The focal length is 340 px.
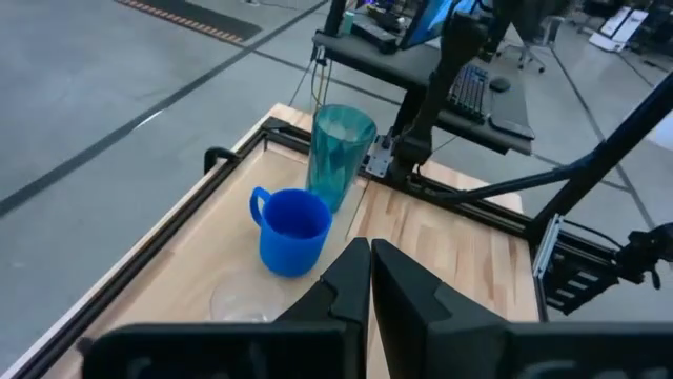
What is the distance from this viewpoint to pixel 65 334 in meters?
0.465

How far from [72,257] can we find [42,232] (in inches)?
7.59

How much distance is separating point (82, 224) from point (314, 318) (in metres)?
1.805

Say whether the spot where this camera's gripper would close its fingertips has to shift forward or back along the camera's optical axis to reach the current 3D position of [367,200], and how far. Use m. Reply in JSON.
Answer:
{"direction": "forward", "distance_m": 0.712}

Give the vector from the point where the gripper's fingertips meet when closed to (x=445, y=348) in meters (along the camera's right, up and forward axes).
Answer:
(0.006, -0.004, -0.059)

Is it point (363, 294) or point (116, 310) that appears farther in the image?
point (116, 310)

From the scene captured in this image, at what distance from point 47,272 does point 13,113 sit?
1.168m

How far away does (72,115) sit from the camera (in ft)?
6.471

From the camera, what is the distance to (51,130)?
184.4cm

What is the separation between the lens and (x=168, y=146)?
6.474 feet

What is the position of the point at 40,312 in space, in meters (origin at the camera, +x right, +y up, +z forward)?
(-1.057, -0.421, 1.191)

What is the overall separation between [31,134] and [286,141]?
1.779 metres

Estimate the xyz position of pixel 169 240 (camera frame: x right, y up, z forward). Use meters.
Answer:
(-0.301, -0.085, 0.602)

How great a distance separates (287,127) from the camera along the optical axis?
895 mm

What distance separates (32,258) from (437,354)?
1769 mm

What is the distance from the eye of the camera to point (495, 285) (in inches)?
29.02

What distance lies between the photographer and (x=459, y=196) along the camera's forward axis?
2.772 feet

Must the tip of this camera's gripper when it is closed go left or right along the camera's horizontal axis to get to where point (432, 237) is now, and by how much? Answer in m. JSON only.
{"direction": "right", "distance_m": 0.209}

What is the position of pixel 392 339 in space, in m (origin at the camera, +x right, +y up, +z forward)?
(0.012, -0.034, 0.079)

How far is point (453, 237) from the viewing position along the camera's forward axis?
81.7cm

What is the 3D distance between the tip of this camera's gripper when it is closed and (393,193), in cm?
76.7

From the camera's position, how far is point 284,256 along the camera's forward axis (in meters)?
0.487

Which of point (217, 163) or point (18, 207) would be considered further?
point (18, 207)

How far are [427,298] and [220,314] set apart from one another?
46.0 cm

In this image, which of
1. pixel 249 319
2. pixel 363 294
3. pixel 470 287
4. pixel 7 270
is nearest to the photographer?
pixel 363 294

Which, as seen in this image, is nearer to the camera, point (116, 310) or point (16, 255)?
point (116, 310)

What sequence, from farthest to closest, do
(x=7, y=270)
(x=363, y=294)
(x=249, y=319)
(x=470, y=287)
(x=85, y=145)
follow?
(x=85, y=145), (x=7, y=270), (x=470, y=287), (x=249, y=319), (x=363, y=294)
